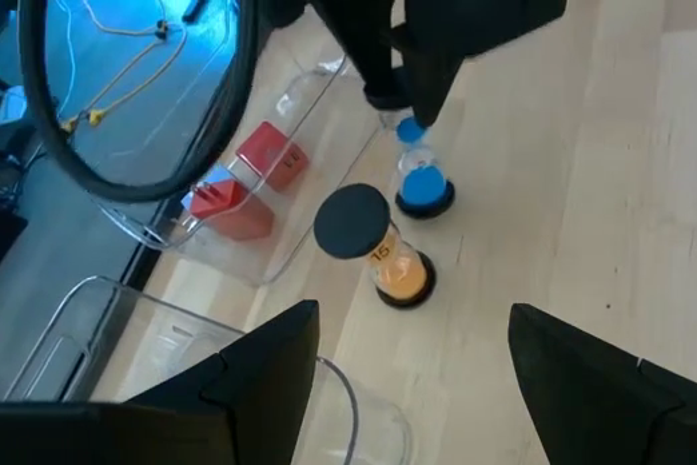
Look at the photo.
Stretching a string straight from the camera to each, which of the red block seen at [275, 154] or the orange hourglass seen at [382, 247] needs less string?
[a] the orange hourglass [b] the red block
[a] the orange hourglass
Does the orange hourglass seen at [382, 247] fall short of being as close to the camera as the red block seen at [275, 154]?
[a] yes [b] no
[b] no
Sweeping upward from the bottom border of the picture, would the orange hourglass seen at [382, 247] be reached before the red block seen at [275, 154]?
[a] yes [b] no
[a] yes
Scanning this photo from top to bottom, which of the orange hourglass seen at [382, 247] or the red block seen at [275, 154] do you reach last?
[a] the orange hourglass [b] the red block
[a] the orange hourglass
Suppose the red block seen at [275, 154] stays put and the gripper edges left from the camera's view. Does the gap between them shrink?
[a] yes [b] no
[a] yes
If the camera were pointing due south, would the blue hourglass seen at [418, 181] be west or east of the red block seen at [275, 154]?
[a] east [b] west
[b] west
